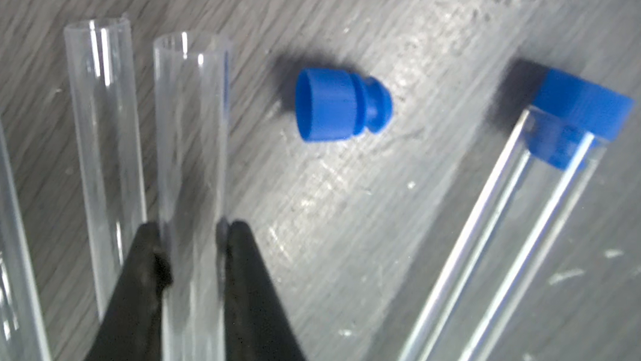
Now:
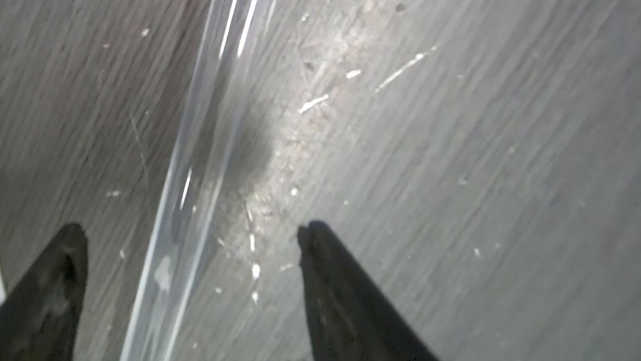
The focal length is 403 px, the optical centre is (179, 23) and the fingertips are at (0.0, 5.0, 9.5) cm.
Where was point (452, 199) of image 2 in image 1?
out of view
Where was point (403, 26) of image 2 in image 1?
out of view
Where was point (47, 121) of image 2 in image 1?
[296, 254]
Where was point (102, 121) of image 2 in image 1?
[351, 262]
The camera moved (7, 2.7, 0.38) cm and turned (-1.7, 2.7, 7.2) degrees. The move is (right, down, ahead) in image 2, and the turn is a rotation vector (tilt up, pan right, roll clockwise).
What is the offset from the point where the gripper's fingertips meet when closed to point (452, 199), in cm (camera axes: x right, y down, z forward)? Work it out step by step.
In image 1: out of view, so can't triangulate
Estimated depth ≈ 12.0 cm
Right of the camera ≈ 8.1 cm
Down from the camera ≈ 4.9 cm
Offset = (right, down, depth) - fingertips = (8.1, 4.9, 12.0) - (0.0, 5.0, 9.5) = (8.1, -0.1, 2.5) cm
Between the fingers? no
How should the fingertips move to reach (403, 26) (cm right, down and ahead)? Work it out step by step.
In image 1: out of view, so can't triangulate
Estimated depth ≈ 11.0 cm
Right of the camera = (x - centre x) × depth / focal length = (403 - 179) × 11.0 / 403 = 6.1 cm
Down from the camera = (y - centre y) × depth / focal length = (26 - 23) × 11.0 / 403 = 0.1 cm
Offset = (right, down, depth) - fingertips = (6.1, 0.1, 11.0) - (0.0, 5.0, 9.5) = (6.1, -4.9, 1.5) cm
Between the fingers? no
